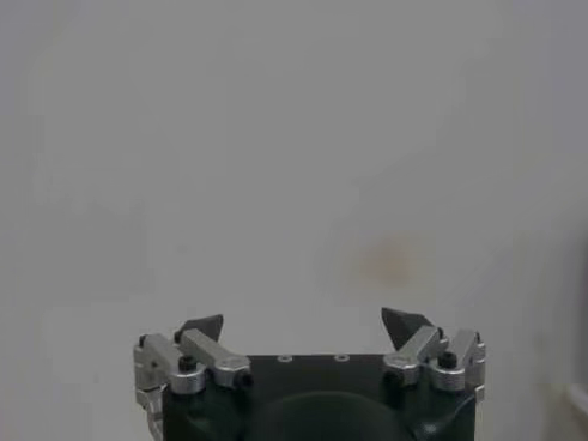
(1) What's the as-the-crow-flies distance from the surface at column 114, row 422 to the surface at column 202, row 112 in cm?
Solution: 44.4 cm
(2) What's the camera depth reading for the surface at column 516, row 225 in cm?
Solution: 53.1 cm
(3) How far apart are the surface at column 351, row 197 and the surface at column 546, row 132 in real space, point to point in cm?
Solution: 27.2 cm
(4) Please report the distance between the lens and the surface at column 79, row 43. Give it in cm.
Solution: 51.8 cm
(5) Say the depth of the surface at column 202, row 112. Give it in cm.
Solution: 52.2 cm
(6) Less than 70 cm between the lens and the surface at column 114, row 422?
Solution: yep
(7) I'd like the distance from the camera to the surface at column 351, row 197. Give it in cm.
Solution: 52.7 cm
